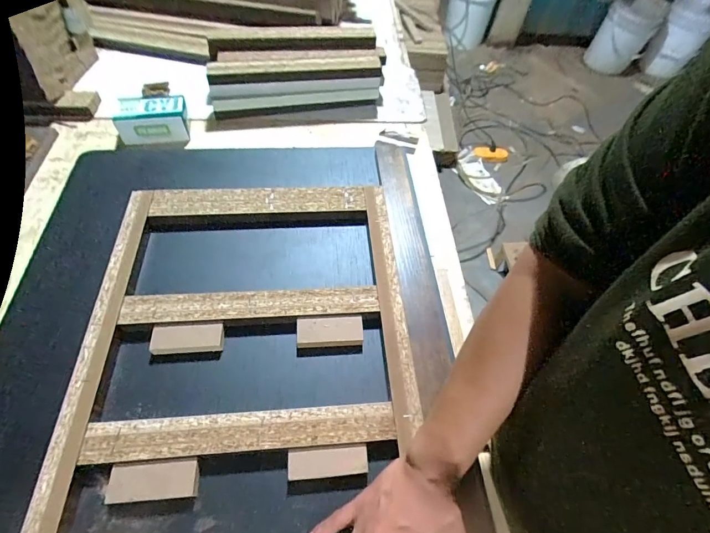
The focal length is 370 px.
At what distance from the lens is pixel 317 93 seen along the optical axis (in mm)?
716

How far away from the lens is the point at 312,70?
0.697m

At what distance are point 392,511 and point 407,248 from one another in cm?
31.7

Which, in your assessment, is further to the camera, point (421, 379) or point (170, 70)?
point (170, 70)

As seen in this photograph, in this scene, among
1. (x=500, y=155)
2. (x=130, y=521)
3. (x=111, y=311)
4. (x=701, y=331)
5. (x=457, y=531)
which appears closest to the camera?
(x=701, y=331)

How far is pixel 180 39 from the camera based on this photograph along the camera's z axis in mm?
836

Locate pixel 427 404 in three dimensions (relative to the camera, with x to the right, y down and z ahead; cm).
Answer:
(8.0, 15.3, 41.6)

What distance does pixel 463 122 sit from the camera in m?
2.330

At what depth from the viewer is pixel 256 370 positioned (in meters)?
0.443

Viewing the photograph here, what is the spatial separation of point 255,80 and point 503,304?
0.601m

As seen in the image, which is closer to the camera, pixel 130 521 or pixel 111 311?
pixel 130 521

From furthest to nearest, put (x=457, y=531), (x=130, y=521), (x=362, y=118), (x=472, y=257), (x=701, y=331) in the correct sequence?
1. (x=472, y=257)
2. (x=362, y=118)
3. (x=130, y=521)
4. (x=457, y=531)
5. (x=701, y=331)

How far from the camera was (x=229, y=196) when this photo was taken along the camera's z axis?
555 mm

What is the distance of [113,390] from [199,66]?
675mm

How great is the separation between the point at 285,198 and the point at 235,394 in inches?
11.13

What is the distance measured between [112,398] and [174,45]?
0.768 m

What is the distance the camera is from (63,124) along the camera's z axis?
0.674 m

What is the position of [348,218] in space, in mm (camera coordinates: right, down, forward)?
(-10, -72, 564)

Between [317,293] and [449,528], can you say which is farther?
[317,293]

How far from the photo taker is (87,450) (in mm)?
367

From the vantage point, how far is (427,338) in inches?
17.92

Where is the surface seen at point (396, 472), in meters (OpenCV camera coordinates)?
(0.039, 0.194, 0.353)

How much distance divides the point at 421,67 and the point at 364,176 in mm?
1786
